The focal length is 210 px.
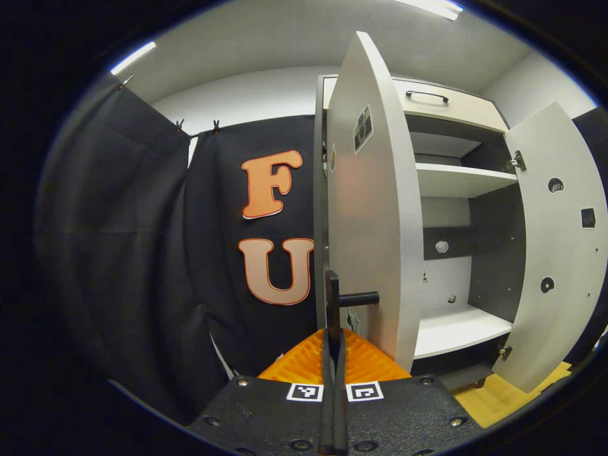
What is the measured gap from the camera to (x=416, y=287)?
0.284 feet

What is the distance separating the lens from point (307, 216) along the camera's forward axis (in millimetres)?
778

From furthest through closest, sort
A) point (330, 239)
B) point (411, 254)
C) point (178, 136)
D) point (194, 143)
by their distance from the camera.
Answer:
point (194, 143)
point (178, 136)
point (330, 239)
point (411, 254)

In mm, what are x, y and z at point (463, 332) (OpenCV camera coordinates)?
(417, 329, 350)

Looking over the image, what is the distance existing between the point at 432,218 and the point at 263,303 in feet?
2.537

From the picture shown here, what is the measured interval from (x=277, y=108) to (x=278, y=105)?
0.094 ft

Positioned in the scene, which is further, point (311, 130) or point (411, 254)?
point (311, 130)

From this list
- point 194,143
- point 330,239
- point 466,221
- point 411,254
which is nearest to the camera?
point 411,254

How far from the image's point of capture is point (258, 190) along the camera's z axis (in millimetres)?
822

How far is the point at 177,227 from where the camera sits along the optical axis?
75.2 cm

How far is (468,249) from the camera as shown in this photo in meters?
0.562

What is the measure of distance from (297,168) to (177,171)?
563 mm

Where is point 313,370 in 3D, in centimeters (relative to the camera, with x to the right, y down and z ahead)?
(0.1, 8.0, 7.8)

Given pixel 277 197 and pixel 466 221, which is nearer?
pixel 466 221

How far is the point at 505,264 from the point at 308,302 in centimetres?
73.7

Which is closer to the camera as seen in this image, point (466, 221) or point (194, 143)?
point (466, 221)

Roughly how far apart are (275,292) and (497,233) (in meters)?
0.851

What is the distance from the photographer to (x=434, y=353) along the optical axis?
30.9 centimetres

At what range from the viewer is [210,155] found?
2.881 feet

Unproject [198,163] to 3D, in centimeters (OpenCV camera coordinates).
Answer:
(-52.9, -35.2, 85.7)

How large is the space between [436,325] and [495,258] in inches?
12.11

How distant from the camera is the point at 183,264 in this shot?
0.748m

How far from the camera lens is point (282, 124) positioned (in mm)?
869
